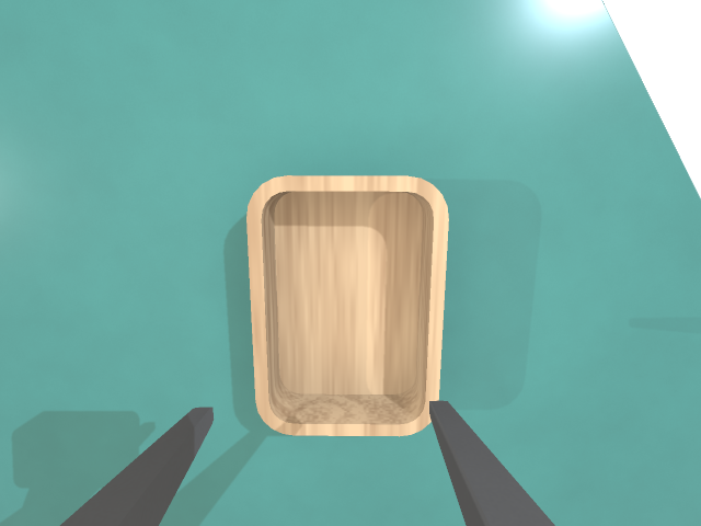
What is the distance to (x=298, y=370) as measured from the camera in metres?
0.229

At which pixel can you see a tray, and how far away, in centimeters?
(346,302), 22.0 centimeters

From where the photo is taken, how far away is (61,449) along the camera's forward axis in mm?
244

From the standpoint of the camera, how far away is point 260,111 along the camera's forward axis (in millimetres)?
202

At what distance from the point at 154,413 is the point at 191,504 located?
7.1 centimetres

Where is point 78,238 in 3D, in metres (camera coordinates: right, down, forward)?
(-0.160, -0.014, 0.216)

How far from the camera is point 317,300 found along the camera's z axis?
0.721 feet

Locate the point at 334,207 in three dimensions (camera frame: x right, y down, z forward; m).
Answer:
(-0.009, -0.031, 0.209)

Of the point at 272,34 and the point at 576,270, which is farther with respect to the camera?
the point at 576,270

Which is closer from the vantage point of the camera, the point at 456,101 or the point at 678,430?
the point at 456,101

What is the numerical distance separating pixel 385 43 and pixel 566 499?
12.14 inches

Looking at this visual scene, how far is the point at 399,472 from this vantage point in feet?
0.805

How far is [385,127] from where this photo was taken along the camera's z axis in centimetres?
20.4

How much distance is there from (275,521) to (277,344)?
0.434 ft

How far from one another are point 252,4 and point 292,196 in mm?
100

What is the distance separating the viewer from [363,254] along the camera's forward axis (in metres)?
0.214

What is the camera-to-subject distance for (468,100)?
20.1cm
